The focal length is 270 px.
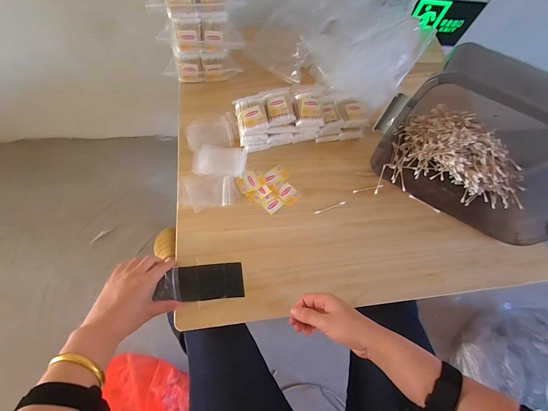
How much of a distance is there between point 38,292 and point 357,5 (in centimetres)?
122.8

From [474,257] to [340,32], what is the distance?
2.008ft

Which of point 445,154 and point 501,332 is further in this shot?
point 501,332

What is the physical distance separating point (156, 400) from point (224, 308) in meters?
0.387

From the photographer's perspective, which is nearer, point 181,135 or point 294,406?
point 181,135

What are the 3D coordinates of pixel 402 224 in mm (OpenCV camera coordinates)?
(262, 39, 544)

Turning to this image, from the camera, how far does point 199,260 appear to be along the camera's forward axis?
0.494 meters

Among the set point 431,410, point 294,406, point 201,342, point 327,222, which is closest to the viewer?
point 431,410

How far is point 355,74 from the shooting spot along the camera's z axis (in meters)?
0.661

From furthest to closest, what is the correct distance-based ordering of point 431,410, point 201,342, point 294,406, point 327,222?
1. point 294,406
2. point 327,222
3. point 201,342
4. point 431,410

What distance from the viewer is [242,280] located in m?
0.491

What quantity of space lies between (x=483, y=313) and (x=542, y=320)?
15.9 centimetres

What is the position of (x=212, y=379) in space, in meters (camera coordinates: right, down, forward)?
(-0.101, 0.287, 0.439)

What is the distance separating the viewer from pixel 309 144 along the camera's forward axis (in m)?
0.626

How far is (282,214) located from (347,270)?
16.8 centimetres

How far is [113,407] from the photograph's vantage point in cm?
67.9

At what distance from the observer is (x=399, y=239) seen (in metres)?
0.533

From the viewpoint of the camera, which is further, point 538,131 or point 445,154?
point 445,154

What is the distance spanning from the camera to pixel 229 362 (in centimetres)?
45.8

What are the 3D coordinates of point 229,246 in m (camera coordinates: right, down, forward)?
(-0.087, 0.079, 0.513)

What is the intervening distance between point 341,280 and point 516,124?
480 mm

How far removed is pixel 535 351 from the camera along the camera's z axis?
806 mm

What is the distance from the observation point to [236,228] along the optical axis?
52.8 cm
